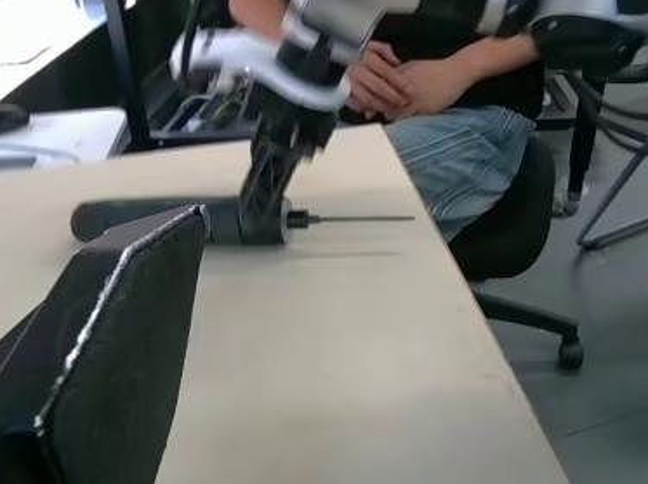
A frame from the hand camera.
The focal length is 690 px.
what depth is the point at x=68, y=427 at approx. 0.065 m
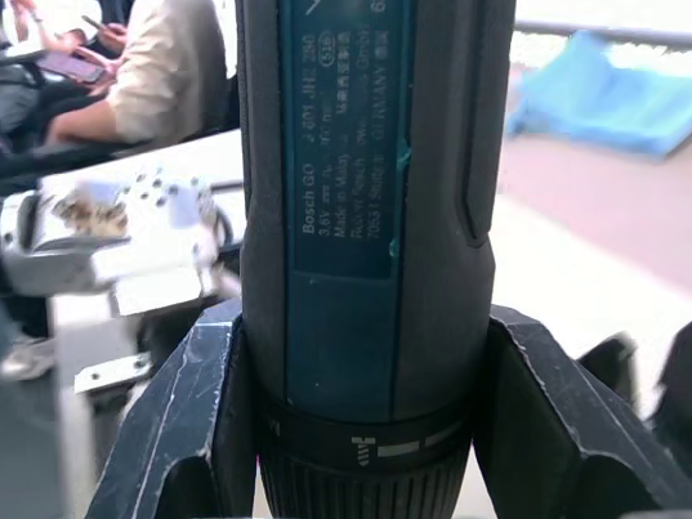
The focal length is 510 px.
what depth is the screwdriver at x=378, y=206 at approx. 0.060 m
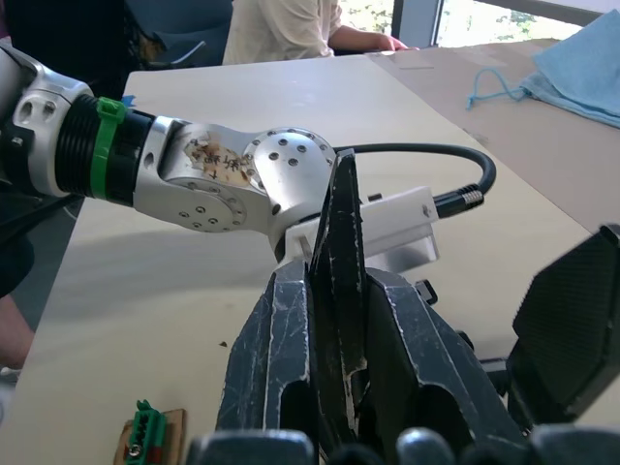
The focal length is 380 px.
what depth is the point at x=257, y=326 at approx. 0.068 m
